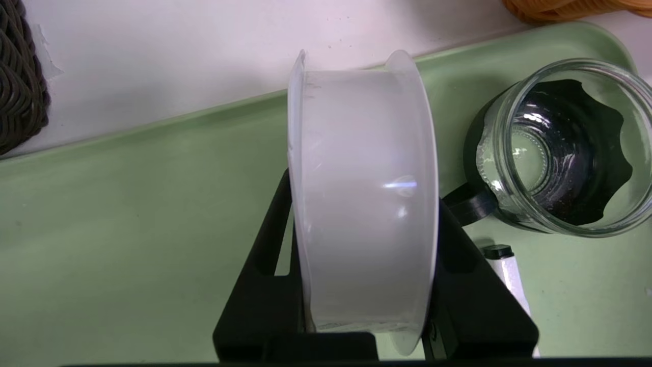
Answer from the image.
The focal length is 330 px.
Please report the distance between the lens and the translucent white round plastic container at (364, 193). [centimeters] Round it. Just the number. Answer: 8
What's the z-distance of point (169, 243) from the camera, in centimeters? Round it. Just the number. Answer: 18
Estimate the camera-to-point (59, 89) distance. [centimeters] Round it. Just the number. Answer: 18
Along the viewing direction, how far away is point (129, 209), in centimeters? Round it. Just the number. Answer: 18
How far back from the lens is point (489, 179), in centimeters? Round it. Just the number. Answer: 15
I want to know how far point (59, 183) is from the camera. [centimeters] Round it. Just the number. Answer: 18
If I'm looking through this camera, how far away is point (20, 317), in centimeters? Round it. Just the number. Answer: 17
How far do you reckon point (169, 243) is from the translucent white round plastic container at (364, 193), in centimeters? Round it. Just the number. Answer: 14
